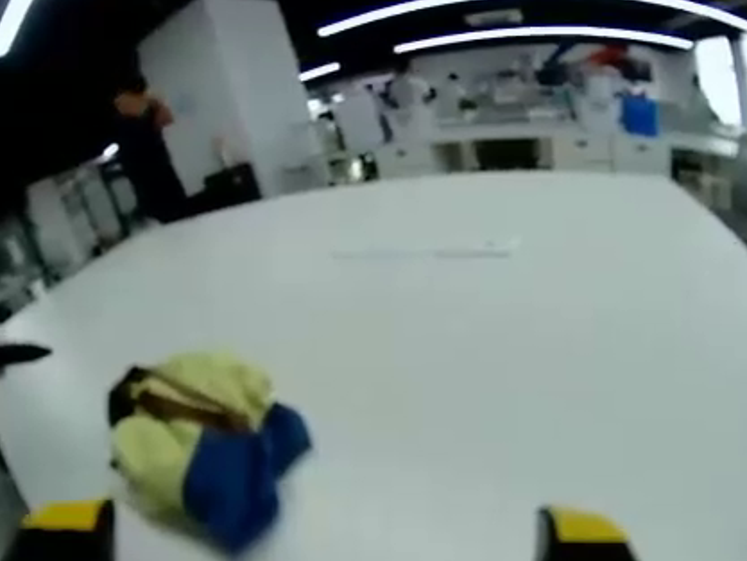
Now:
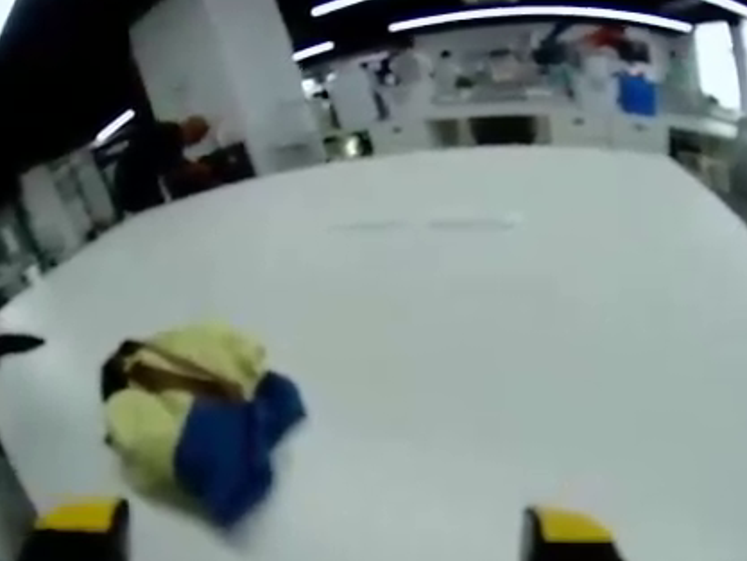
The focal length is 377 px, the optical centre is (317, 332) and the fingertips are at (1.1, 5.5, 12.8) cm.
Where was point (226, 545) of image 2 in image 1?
out of view
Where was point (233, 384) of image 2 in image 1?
[241, 415]
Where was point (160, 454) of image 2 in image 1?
[168, 483]
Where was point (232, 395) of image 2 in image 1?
[240, 427]
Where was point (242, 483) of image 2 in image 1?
[249, 512]
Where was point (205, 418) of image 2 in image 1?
[212, 449]
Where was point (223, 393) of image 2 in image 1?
[230, 425]
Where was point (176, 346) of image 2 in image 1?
[184, 376]
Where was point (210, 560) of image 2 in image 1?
out of view
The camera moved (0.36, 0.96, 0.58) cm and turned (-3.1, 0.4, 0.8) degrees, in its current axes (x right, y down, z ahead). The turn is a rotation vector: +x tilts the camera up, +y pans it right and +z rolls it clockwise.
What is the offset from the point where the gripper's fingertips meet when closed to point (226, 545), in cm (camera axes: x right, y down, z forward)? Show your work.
In image 1: out of view, so can't triangulate
Depth by eye ~ 20.5 cm
Right of the camera ~ -5.7 cm
Down from the camera ~ 13.4 cm
Offset = (right, down, depth) - fingertips = (-5.7, 13.4, 20.5) - (1.1, 5.5, 12.8) = (-6.8, 7.9, 7.7) cm
Between the fingers? no
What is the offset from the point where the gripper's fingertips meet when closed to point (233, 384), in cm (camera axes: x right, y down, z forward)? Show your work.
In image 1: (241, 415)
Lens distortion: too large to triangulate
Depth by eye ~ 28.4 cm
Right of the camera ~ -6.5 cm
Down from the camera ~ 4.0 cm
Offset = (right, down, depth) - fingertips = (-6.5, 4.0, 28.4) - (1.1, 5.5, 12.8) = (-7.6, -1.5, 15.6) cm
Between the fingers? no
